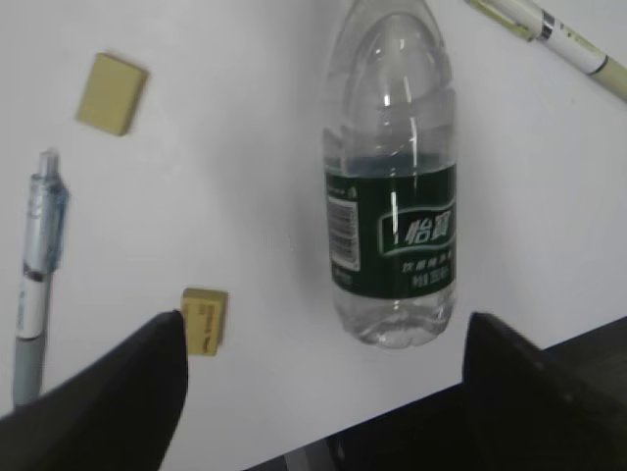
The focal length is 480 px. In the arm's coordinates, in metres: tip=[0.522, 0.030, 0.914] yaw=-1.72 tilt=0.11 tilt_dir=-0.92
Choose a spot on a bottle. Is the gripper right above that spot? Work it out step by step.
Bottle: pixel (390, 159)
Going straight down, the gripper lands at: (300, 203)
Error right in the picture ≈ 0.035 m
Error up in the picture ≈ 0.032 m
Picture right, in the arm's axes = (cos(yaw), sin(yaw)) = (cos(-1.72), sin(-1.72)) = (-0.149, -0.989)
Picture up, in the arm's axes = (-sin(yaw), cos(yaw)) = (0.989, -0.149)
Move = error right × picture right + error up × picture up = 0.035 × (-0.149, -0.989) + 0.032 × (0.989, -0.149) = (0.026, -0.039) m
New position = tip + move = (0.522, 0.030) + (0.026, -0.039) = (0.548, -0.009) m
Distance to move = √(0.026² + (-0.039)²) = 0.047 m
Lined up (within 0.02 m)? 0.047 ≥ 0.02, so no
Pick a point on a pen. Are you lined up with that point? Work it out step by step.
Pen: pixel (521, 17)
Going straight down, the gripper lands at: (300, 203)
Error right in the picture ≈ 0.107 m
Error up in the picture ≈ 0.091 m
Picture right, in the arm's axes = (cos(yaw), sin(yaw)) = (cos(-1.72), sin(-1.72)) = (-0.149, -0.989)
Picture up, in the arm's axes = (-sin(yaw), cos(yaw)) = (0.989, -0.149)
Move = error right × picture right + error up × picture up = 0.107 × (-0.149, -0.989) + 0.091 × (0.989, -0.149) = (0.074, -0.119) m
New position = tip + move = (0.522, 0.030) + (0.074, -0.119) = (0.596, -0.089) m
Distance to move = √(0.074² + (-0.119)²) = 0.140 m
Lined up (within 0.02 m)? 0.140 ≥ 0.02, so no
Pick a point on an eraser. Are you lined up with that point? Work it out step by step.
Eraser: pixel (116, 82)
Going straight down, the gripper lands at: (300, 203)
Error right in the picture ≈ -0.082 m
Error up in the picture ≈ 0.060 m
Picture right, in the arm's axes = (cos(yaw), sin(yaw)) = (cos(-1.72), sin(-1.72)) = (-0.149, -0.989)
Picture up, in the arm's axes = (-sin(yaw), cos(yaw)) = (0.989, -0.149)
Move = error right × picture right + error up × picture up = -0.082 × (-0.149, -0.989) + 0.060 × (0.989, -0.149) = (0.072, 0.072) m
New position = tip + move = (0.522, 0.030) + (0.072, 0.072) = (0.594, 0.102) m
Distance to move = √(0.072² + 0.072²) = 0.102 m
Lined up (within 0.02 m)? 0.102 ≥ 0.02, so no
